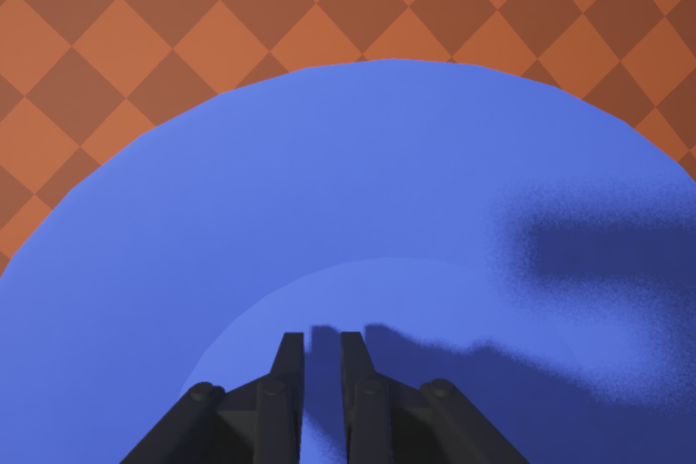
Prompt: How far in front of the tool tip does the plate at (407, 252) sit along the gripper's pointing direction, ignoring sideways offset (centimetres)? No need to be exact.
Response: 2 centimetres

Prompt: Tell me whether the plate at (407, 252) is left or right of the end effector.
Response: right

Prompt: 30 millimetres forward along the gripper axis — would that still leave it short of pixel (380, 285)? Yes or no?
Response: no

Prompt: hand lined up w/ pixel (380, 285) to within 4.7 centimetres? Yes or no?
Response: yes

